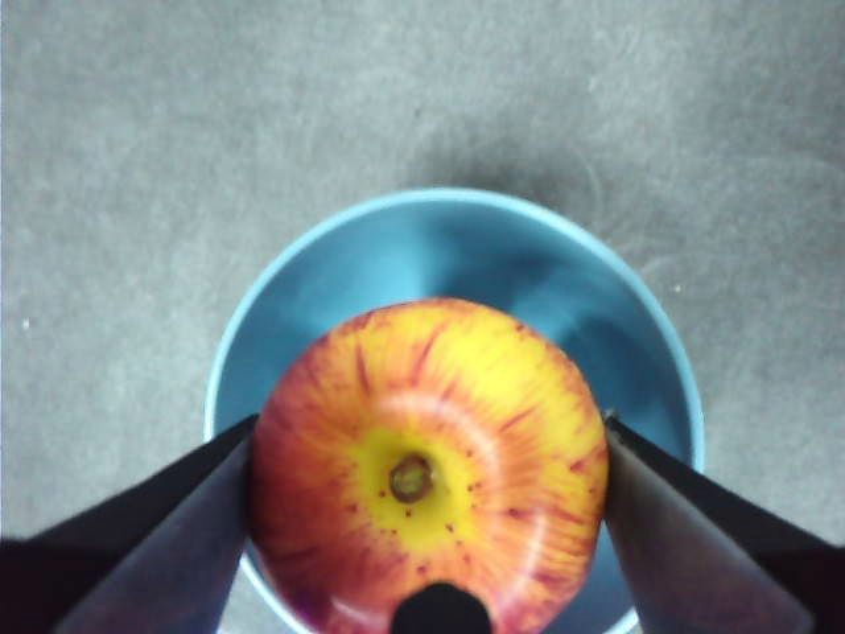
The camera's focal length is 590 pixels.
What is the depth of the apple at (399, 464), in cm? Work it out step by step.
Actual size ~ 6.5 cm
Edges: (252, 464), (606, 464)
Size in the image = 606 - 252 = 354 px
Distance = focal length * actual size / size in the image = 590 * 6.5 / 354 = 10.8 cm
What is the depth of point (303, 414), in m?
0.105
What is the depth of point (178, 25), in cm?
21.3
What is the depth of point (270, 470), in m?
0.106
